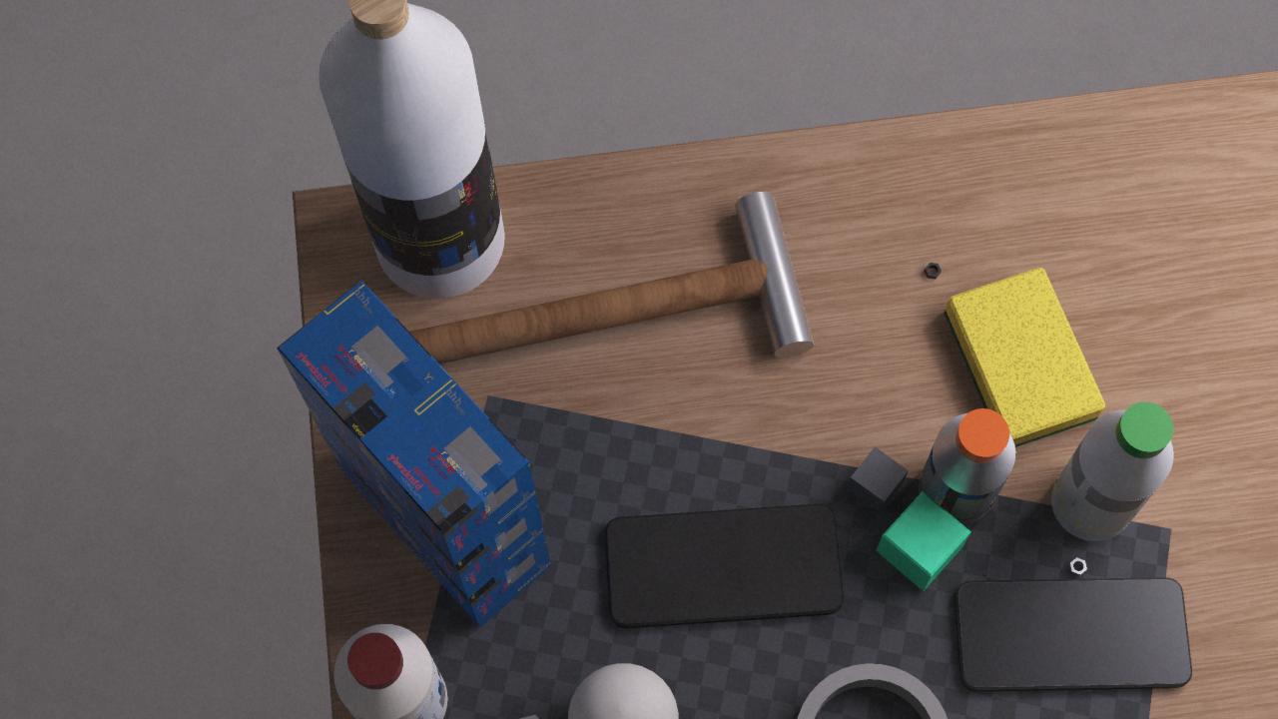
Q1. How far are pixel (1136, 437) and the cube seen at (877, 479) from each other?
A1. Approximately 0.18 m.

Q2. Tell me the distance from the camera to the cube seen at (877, 479).
A2. That's 1.24 m.

Q3. Is the block seen at (923, 540) out past 2 m from the camera? (yes/no)
A3. No

Q4. Length of the straight line joining the block seen at (923, 540) and the phone seen at (1072, 634)?
A4. Approximately 0.11 m.

Q5. Which lies at a shorter distance from the camera: pixel (134, 51) or pixel (1003, 401)?
A5. It looks like pixel (1003, 401) is nearer.

Q6. Estimate, in the real 3D scene, the distance from pixel (414, 330) to pixel (134, 51).
A6. It comes to 1.29 m.

Q7. What depth does the camera see the phone seen at (1072, 634) at?
A7. The depth is 1.22 m.

